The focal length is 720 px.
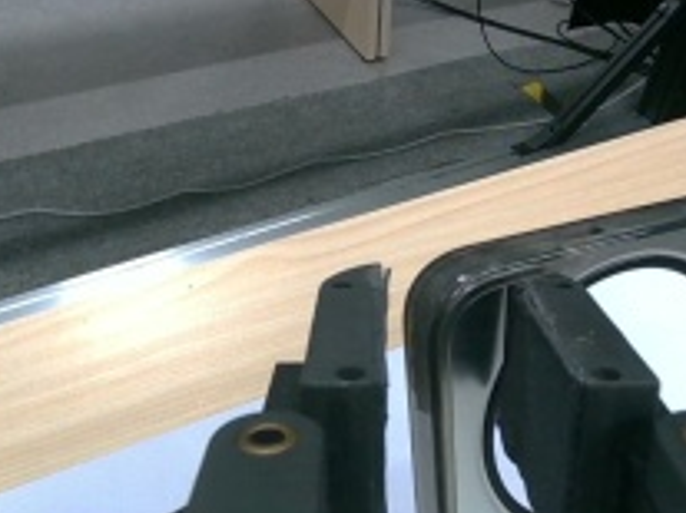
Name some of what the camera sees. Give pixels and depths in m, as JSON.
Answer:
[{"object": "dark phone case", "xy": [449, 451], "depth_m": 0.101}]

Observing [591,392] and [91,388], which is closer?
[591,392]

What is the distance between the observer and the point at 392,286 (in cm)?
34.2

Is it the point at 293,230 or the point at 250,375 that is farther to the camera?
the point at 293,230

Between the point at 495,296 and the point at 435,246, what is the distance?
264 millimetres

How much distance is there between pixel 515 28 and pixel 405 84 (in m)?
0.38

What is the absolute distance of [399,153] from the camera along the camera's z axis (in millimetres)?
1505

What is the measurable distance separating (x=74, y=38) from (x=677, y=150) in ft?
5.70

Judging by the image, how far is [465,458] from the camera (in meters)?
0.10

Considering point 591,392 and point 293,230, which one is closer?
point 591,392

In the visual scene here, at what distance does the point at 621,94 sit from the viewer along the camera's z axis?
162.2cm

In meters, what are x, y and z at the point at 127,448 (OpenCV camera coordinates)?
(-0.075, 0.068, 0.256)

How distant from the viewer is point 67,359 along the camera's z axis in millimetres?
312

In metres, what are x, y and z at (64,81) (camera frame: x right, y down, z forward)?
(-0.637, -0.404, 1.705)

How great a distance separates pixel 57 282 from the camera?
4.173ft

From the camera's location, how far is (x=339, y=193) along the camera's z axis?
1.42 metres

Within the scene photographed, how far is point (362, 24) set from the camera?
1702mm

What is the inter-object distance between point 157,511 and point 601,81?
1331 mm
